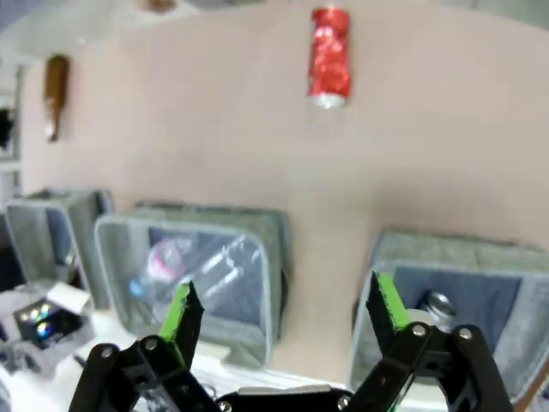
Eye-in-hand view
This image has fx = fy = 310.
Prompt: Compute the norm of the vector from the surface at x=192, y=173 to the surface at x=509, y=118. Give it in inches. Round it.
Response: Roughly 19 inches

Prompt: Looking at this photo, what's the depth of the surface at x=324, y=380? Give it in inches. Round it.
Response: Roughly 19 inches

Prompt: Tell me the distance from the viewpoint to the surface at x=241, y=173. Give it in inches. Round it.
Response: Roughly 18 inches

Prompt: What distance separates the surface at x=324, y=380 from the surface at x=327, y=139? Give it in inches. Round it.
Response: Roughly 16 inches

